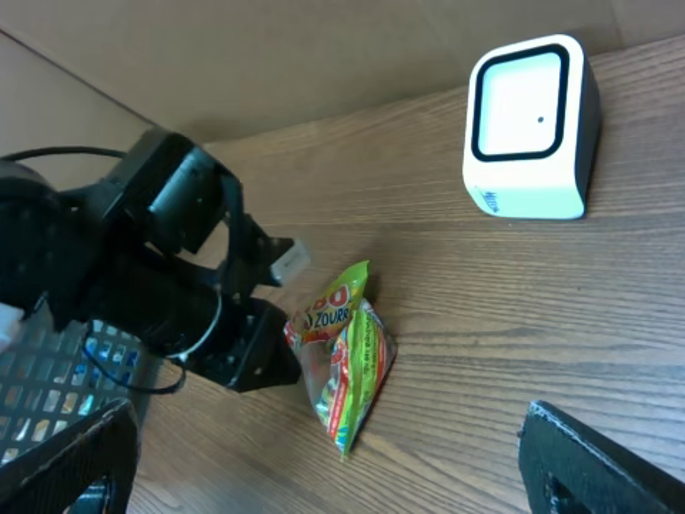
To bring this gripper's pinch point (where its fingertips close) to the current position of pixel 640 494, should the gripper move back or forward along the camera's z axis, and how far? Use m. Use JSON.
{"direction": "back", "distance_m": 0.034}

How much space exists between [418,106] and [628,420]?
38.1cm

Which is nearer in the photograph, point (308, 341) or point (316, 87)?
point (308, 341)

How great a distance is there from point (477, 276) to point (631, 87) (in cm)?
20.0

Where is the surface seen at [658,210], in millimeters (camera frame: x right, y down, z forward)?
(230, -34, 342)

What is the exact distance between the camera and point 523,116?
14.03 inches

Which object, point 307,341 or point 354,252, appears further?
point 354,252

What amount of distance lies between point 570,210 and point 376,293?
0.655 feet

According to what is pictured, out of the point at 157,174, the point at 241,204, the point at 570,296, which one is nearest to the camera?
the point at 157,174

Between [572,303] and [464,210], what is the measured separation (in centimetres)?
13.6

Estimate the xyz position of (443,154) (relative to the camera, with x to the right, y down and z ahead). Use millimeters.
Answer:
(106, -108, 493)

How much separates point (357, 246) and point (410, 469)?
23.6 centimetres

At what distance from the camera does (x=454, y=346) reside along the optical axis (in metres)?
0.407

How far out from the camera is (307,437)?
1.556ft

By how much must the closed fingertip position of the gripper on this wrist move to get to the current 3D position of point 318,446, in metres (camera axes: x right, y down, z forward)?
(-0.020, 0.154, 0.367)

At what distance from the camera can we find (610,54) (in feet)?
1.347

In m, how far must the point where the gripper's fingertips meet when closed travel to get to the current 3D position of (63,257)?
0.202

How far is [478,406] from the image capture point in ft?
1.231

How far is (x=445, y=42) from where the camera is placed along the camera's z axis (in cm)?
46.2

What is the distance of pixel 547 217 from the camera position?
389mm

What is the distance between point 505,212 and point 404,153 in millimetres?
163

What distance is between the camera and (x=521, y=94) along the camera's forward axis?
358 millimetres

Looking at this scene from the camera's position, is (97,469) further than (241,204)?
No

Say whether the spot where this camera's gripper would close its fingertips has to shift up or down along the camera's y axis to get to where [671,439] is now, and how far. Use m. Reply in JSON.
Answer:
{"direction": "down", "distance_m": 0.079}

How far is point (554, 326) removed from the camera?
0.360 m

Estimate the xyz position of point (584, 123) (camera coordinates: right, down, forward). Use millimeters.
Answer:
(178, -98, 345)

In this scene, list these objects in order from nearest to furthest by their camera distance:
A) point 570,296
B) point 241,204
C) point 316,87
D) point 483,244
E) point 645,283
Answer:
point 241,204, point 645,283, point 570,296, point 483,244, point 316,87
